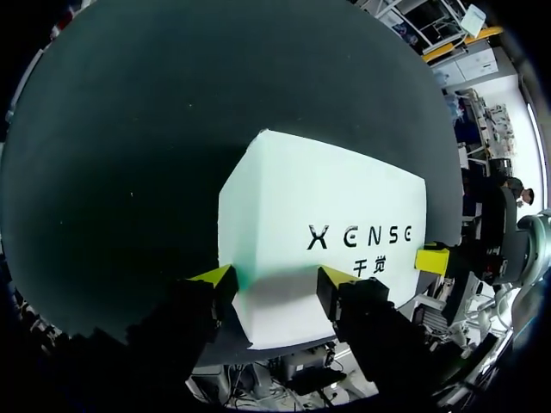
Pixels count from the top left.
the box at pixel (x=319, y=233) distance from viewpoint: 4.2 in.
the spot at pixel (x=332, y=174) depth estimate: 4.4 in.
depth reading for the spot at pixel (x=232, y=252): 4.4 in.
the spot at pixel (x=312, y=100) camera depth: 6.1 in.
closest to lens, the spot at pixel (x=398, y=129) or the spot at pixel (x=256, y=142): The spot at pixel (x=256, y=142).
